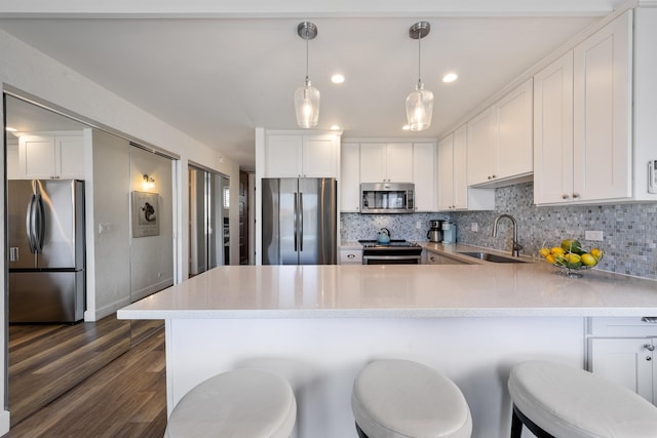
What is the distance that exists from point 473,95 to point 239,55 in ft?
6.78

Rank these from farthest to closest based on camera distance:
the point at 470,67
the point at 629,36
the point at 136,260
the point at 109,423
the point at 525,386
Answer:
the point at 136,260 → the point at 470,67 → the point at 109,423 → the point at 629,36 → the point at 525,386

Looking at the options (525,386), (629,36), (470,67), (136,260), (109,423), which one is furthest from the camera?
(136,260)

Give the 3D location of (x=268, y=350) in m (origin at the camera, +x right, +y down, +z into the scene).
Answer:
(-0.26, 0.58, 1.21)

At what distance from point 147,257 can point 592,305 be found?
12.3ft

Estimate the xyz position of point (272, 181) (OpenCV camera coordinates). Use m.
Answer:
(-0.70, -0.48, 3.44)

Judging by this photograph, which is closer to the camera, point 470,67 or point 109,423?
point 109,423

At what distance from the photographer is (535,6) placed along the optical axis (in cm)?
145

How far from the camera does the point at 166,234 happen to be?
3484mm

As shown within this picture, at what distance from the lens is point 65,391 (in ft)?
6.37

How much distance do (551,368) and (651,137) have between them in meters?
1.31

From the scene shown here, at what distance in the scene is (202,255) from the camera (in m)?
4.74

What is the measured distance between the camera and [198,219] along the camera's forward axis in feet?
15.5

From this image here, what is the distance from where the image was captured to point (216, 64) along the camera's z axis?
201 centimetres

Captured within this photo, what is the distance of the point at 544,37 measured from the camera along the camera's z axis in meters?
1.72

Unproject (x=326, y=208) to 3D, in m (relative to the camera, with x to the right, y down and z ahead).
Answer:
(-0.02, -0.13, 3.41)

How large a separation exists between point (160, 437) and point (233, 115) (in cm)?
284

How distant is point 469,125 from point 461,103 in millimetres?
393

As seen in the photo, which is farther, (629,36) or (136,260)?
(136,260)

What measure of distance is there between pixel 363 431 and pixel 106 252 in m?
2.79

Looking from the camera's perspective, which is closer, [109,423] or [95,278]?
[109,423]

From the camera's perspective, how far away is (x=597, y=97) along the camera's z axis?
1550 millimetres

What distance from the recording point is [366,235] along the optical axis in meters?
4.14
